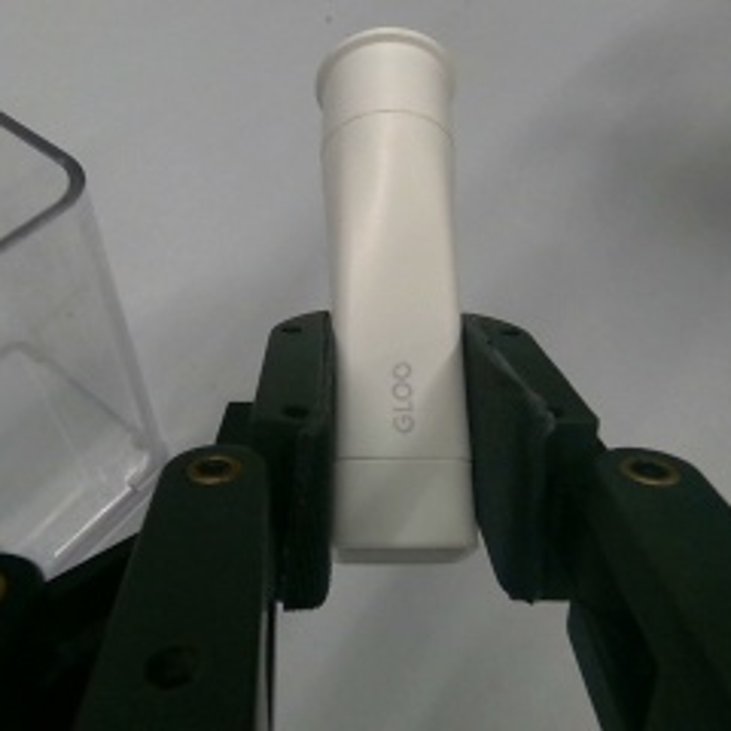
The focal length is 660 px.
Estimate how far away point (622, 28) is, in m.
0.294
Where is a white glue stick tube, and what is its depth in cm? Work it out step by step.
Location: (400, 473)
Edge pixels: (334, 297), (456, 293)
Apparent span = sqrt((456 - 334)^2 + (297 - 293)^2) = 122 px
Physical span ≈ 1.7 cm
Depth = focal length * physical span / apparent span = 660 * 1.7 / 122 = 9.2 cm
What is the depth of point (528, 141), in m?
0.242
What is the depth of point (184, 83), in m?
0.242
